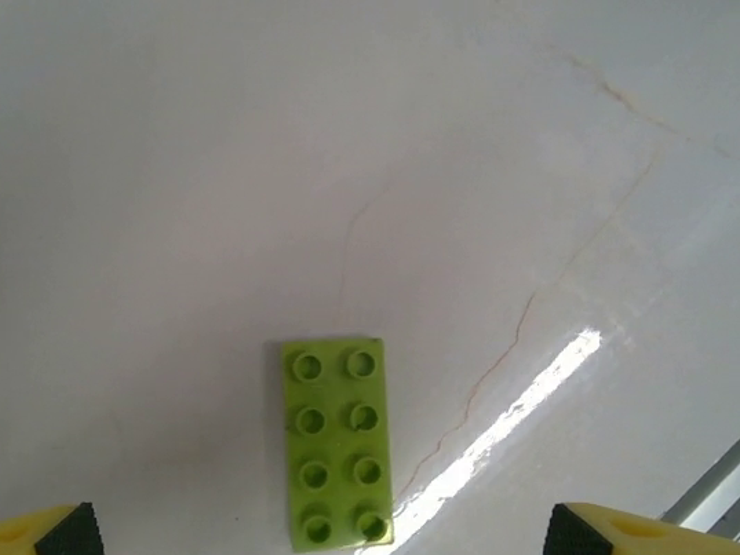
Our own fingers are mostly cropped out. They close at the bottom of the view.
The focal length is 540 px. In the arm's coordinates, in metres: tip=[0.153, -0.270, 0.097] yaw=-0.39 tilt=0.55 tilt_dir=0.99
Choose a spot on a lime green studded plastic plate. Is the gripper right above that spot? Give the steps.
Lime green studded plastic plate: at (332, 378)
Where the gripper would land: (293, 468)
Offset right in the picture ≈ 0.012 m
Offset up in the picture ≈ 0.026 m
Picture right, in the arm's axes = (cos(yaw), sin(yaw)) = (cos(-0.39), sin(-0.39)) = (0.925, -0.380)
Picture up, in the arm's axes = (-sin(yaw), cos(yaw)) = (0.380, 0.925)
Move = offset right * picture right + offset up * picture up = 0.012 * (0.925, -0.380) + 0.026 * (0.380, 0.925) = (0.021, 0.019) m
Target = tip + move = (0.153, -0.270) + (0.021, 0.019) = (0.174, -0.251) m
Distance to move = sqrt(0.021^2 + 0.019^2) = 0.028 m
Lined up (within 0.02 m)? 0.028 >= 0.02, so no
